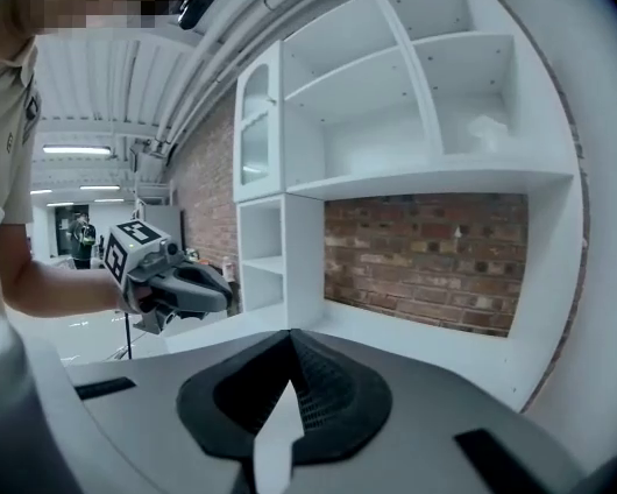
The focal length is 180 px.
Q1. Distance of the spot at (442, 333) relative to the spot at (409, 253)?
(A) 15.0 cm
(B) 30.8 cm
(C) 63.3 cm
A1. (B) 30.8 cm

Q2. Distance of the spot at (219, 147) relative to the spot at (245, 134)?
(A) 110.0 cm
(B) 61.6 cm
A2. (A) 110.0 cm

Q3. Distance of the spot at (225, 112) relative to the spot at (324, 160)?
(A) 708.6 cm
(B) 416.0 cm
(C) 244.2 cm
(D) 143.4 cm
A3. (D) 143.4 cm

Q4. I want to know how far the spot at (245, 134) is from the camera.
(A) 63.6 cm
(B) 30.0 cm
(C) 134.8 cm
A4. (A) 63.6 cm

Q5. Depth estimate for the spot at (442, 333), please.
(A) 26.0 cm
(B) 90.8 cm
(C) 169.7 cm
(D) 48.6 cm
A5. (D) 48.6 cm

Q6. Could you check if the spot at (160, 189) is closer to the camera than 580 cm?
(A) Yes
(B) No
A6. (A) Yes

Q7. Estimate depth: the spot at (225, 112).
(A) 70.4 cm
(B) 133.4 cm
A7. (B) 133.4 cm

